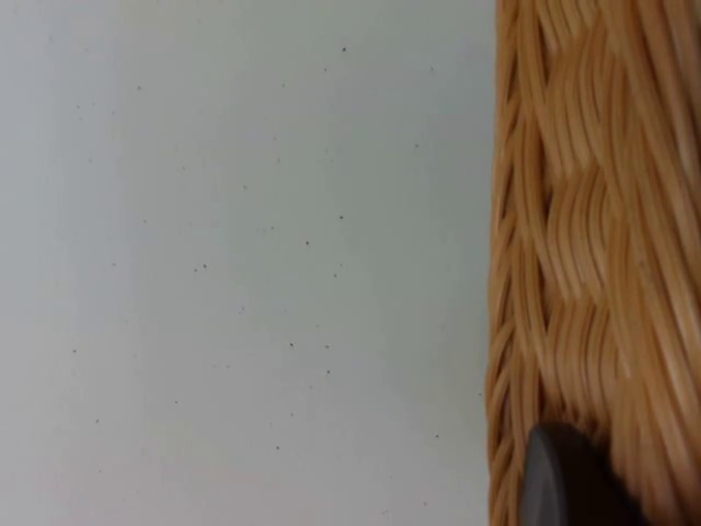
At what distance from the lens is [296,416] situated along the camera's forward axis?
0.209 metres

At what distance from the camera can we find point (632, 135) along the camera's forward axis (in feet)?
0.367

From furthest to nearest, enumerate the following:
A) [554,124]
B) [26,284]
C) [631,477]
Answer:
[26,284] → [554,124] → [631,477]

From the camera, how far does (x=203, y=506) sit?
197mm

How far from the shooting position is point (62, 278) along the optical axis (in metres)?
0.190

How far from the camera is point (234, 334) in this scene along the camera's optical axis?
20.5 centimetres

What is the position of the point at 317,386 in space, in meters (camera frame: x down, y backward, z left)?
(0.035, -0.212, 0.012)

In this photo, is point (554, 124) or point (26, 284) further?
point (26, 284)

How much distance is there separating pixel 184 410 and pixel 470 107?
14.1 centimetres

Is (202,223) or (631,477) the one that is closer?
(631,477)

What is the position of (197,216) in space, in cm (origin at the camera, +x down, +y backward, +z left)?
(-1.8, -20.5, 4.8)

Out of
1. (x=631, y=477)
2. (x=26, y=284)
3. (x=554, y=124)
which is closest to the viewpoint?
(x=631, y=477)

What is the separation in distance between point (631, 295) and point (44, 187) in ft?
0.517

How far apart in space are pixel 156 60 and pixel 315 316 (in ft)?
0.302

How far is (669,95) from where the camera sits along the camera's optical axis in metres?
0.103

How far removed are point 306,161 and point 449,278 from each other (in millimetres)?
63

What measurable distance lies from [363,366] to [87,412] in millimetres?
83

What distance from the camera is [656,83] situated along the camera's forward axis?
10.7 centimetres

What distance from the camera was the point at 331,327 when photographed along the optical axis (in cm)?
21.6

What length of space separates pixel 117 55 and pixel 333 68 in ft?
0.222

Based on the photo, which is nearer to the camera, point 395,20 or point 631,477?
point 631,477

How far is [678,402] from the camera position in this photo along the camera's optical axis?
0.103m

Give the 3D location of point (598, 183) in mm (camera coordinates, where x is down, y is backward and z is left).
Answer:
(-18, -131, -47)
